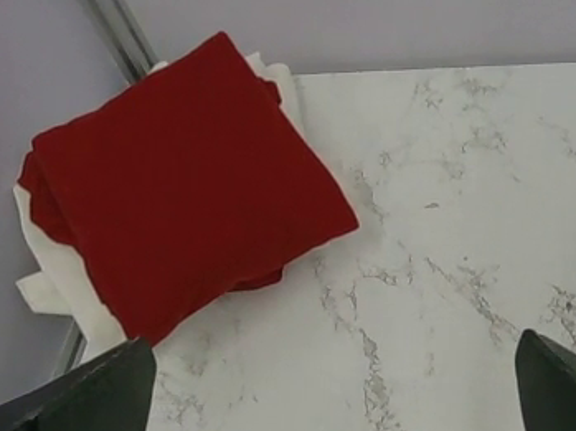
the white cloth seen at (60, 288) offset from gripper (L/R)	21.6 centimetres left
jaw tips to the white cloth seen at (60, 288) forward along the tool axis	23.2 centimetres
